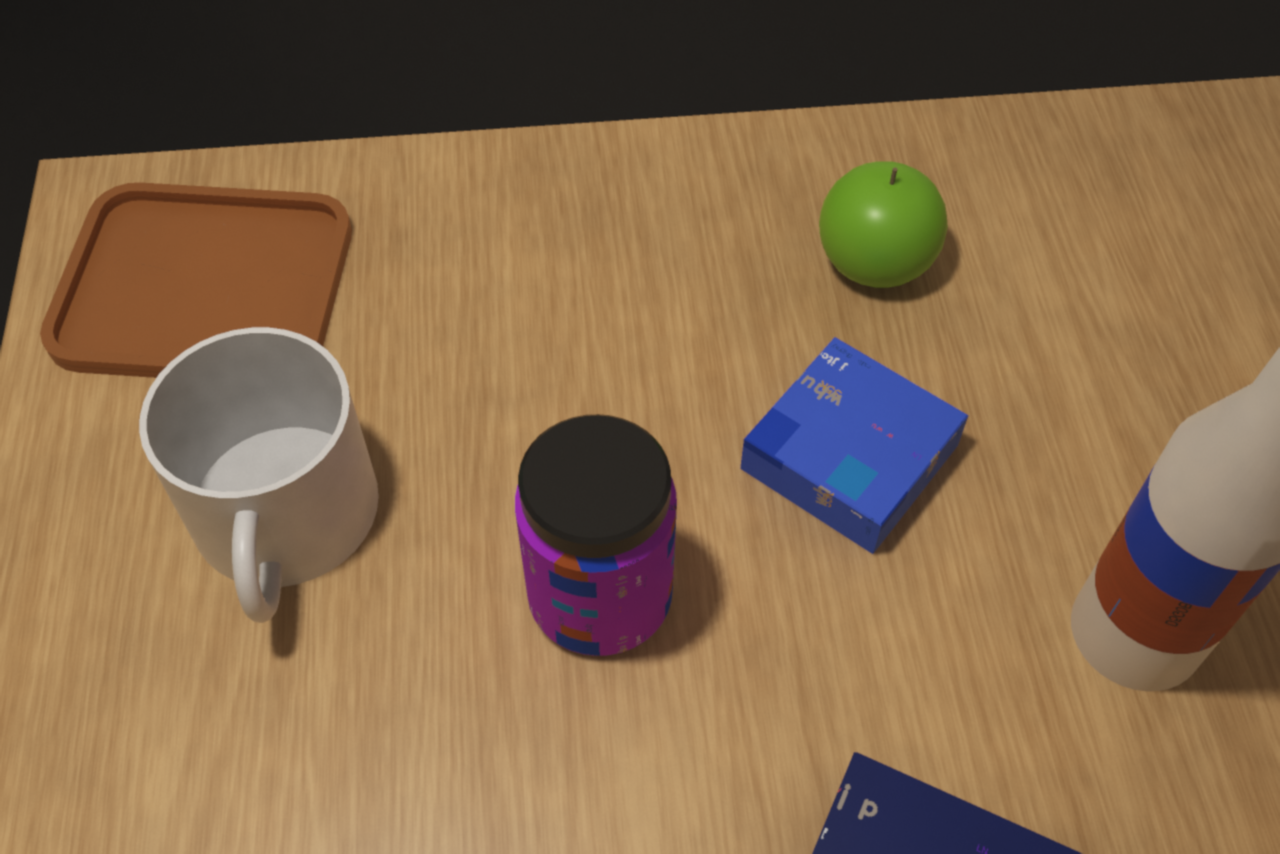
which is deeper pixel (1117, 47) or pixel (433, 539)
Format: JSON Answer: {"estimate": "pixel (1117, 47)"}
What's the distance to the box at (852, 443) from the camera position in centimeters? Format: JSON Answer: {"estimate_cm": 64.9}
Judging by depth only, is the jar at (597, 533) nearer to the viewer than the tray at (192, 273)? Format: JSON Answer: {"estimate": true}
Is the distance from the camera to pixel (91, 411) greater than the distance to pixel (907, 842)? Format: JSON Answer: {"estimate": true}
